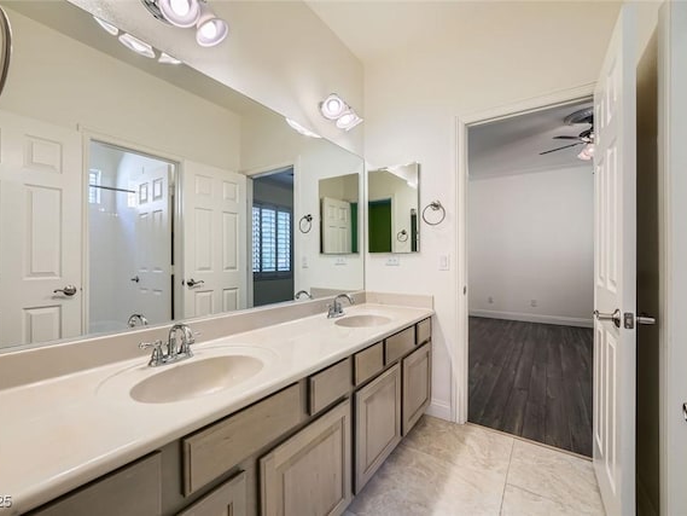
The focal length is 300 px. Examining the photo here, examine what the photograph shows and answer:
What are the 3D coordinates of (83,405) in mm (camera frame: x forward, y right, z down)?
(720, -643, 364)

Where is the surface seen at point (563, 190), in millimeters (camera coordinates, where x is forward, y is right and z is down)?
(4801, 3327, -1029)

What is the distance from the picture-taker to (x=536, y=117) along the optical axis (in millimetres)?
3215

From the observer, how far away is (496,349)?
12.2 feet

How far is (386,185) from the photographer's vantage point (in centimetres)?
236

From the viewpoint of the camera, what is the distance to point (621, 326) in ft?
3.55

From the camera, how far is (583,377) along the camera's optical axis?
2.91 metres

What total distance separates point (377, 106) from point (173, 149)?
1.67 meters

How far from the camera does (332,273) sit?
217cm

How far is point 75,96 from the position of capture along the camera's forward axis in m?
0.96

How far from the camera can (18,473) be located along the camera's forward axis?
1.58 ft

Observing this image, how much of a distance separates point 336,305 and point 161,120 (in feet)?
4.34

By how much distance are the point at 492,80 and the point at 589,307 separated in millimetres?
4298

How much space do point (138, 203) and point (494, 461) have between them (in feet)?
7.17

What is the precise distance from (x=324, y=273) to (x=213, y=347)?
998mm

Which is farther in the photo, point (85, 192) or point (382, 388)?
point (382, 388)

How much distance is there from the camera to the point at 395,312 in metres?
2.07

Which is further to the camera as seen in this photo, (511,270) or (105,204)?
(511,270)

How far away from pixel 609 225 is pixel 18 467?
1899 millimetres

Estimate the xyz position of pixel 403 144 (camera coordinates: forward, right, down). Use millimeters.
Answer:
(2286, 441, -844)

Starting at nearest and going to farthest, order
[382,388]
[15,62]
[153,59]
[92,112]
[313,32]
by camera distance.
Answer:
[15,62]
[92,112]
[153,59]
[382,388]
[313,32]

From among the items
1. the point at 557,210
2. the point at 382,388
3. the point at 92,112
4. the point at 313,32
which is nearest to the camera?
the point at 92,112
